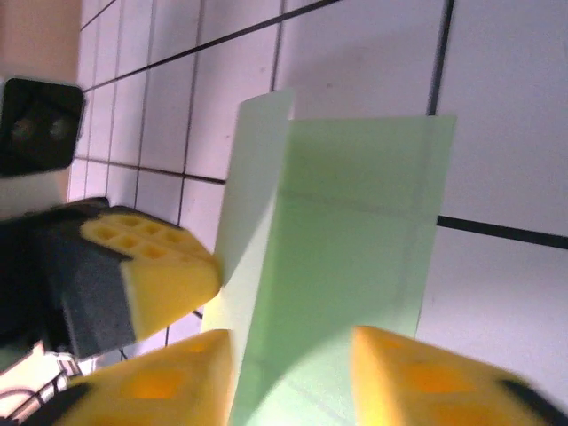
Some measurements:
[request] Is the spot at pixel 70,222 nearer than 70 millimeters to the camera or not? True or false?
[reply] false
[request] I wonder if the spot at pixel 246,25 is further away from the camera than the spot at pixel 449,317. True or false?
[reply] true
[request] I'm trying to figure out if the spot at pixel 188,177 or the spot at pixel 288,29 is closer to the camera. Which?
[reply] the spot at pixel 288,29
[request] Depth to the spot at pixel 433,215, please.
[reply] 135 millimeters
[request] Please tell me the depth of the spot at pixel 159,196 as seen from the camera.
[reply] 317 millimeters
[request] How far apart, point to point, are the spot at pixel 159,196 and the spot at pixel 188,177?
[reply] 55 millimeters
